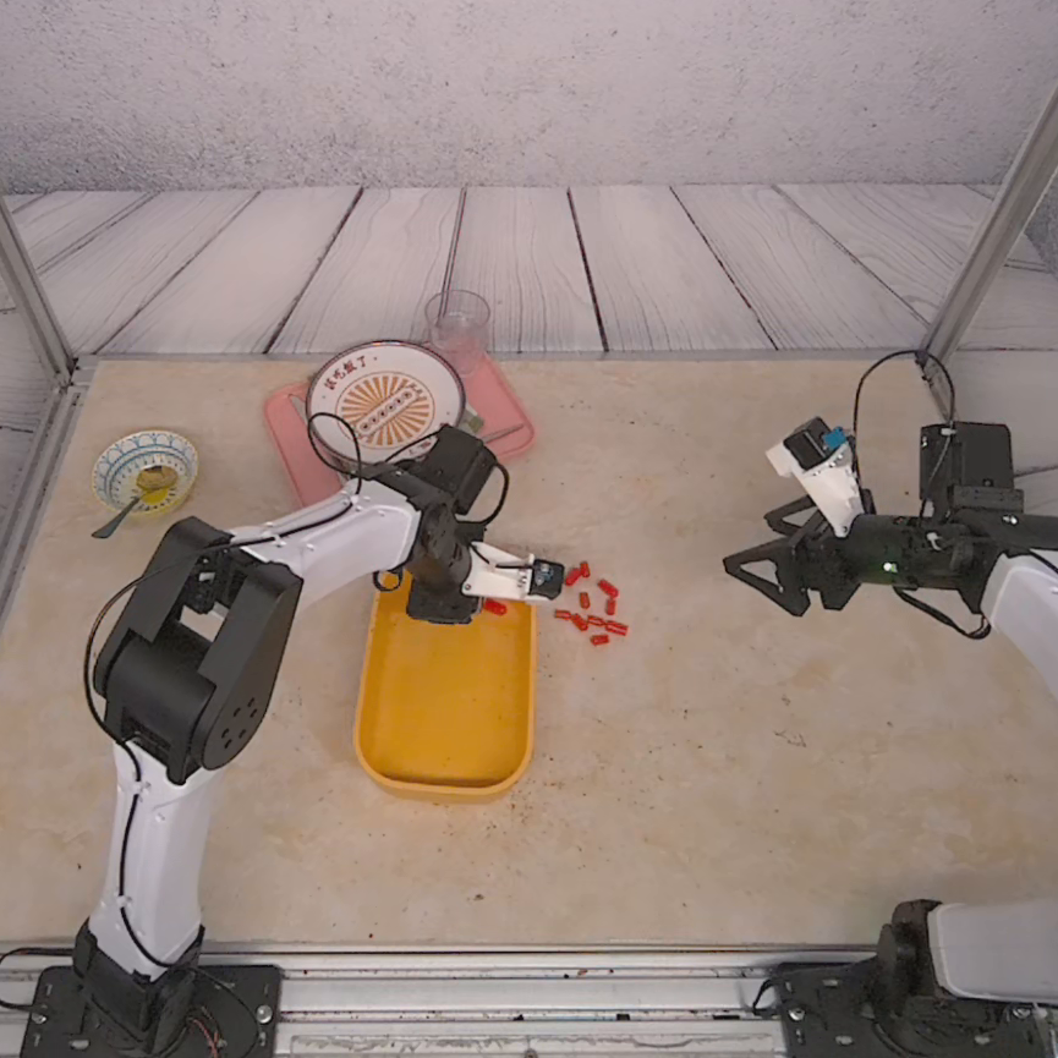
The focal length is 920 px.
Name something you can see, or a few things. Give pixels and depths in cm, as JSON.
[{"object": "clear plastic cup", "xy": [458, 321], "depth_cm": 122.3}]
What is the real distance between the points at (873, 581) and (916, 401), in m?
0.55
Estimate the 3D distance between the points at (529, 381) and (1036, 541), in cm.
68.0
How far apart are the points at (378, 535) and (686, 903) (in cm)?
44.3
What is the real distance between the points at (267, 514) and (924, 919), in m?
0.73
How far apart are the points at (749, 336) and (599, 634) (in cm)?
51.2
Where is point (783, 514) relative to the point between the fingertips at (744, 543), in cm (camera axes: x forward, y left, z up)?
0.9, -3.9, 2.6
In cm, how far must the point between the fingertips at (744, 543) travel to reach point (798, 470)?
11.1
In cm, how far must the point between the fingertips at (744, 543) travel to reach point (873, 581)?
12.4
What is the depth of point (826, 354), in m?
1.27
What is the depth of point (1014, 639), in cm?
58.0
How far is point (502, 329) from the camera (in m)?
1.25
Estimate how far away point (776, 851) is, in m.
0.83
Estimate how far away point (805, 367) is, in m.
1.24
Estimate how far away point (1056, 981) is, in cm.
51.9
